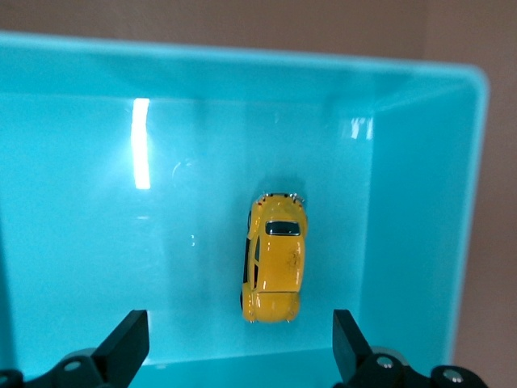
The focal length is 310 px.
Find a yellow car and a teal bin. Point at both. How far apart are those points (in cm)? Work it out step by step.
Yellow car: pixel (277, 218), depth ≈ 20.7 cm
Teal bin: pixel (140, 149), depth ≈ 22.2 cm
Offset in the image plane ≈ 10.8 cm
Depth offset = 22.2 - 20.7 = 1.5 cm
Straight-line distance = √(offset in the image plane² + depth offset²) = √(10.8² + 1.5²) = 10.9 cm
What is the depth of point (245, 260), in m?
0.234
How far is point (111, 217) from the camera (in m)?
0.231
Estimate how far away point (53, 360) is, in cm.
24.4
